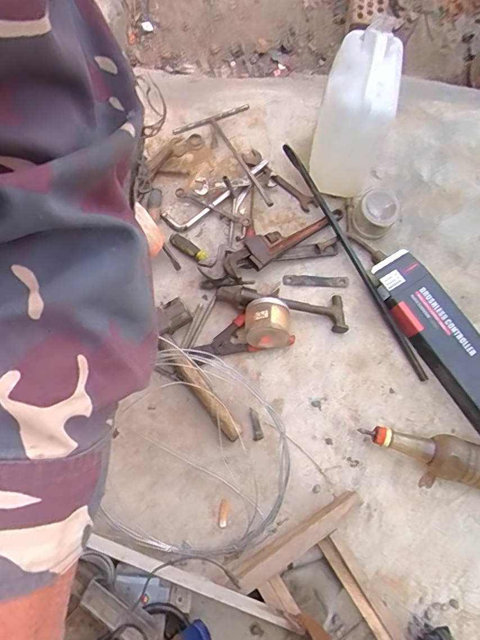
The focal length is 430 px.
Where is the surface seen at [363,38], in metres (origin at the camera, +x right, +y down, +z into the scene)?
(0.198, -0.449, 0.685)

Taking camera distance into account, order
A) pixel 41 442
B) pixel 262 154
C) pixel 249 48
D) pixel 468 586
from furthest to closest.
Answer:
pixel 249 48 → pixel 262 154 → pixel 468 586 → pixel 41 442

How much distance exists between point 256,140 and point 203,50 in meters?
0.500

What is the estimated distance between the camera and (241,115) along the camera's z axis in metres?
0.985

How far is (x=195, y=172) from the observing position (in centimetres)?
92.0

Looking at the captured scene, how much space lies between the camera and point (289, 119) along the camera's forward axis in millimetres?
952

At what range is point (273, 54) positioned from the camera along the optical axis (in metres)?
1.221

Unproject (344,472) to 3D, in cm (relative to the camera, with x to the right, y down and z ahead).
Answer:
(18.8, 27.4, 77.0)

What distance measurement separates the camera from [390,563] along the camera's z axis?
0.726 metres

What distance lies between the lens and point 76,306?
18.4cm

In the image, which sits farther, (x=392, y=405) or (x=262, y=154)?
(x=262, y=154)

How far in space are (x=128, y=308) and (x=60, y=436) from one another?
0.210 ft

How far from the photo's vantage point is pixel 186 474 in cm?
77.3

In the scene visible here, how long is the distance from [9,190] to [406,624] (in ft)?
2.777

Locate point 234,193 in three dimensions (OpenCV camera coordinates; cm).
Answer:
(-1.2, -26.7, 90.4)

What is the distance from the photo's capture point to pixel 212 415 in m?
0.777

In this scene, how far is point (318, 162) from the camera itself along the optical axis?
90.1 cm

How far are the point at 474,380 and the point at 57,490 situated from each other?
2.480 feet

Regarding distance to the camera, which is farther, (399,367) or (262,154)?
(262,154)

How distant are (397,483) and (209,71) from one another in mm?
1179

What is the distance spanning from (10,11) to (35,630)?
0.768 ft

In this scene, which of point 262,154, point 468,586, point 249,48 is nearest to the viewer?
point 468,586

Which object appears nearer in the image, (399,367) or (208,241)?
(399,367)
